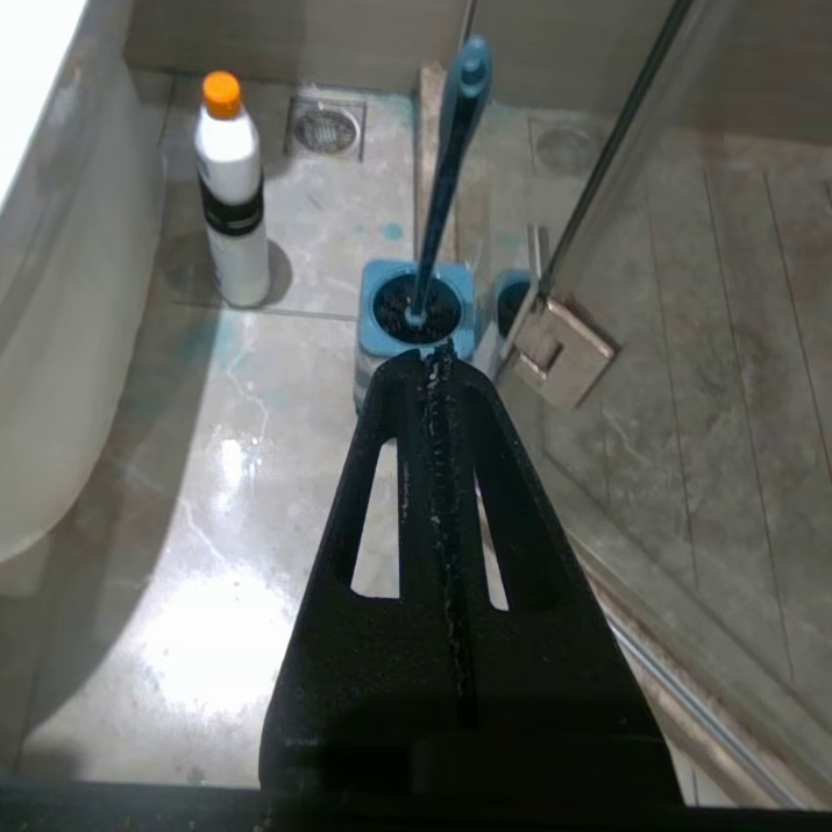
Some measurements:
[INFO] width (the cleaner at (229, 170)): 0.056 meters
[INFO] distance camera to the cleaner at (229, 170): 0.668 meters
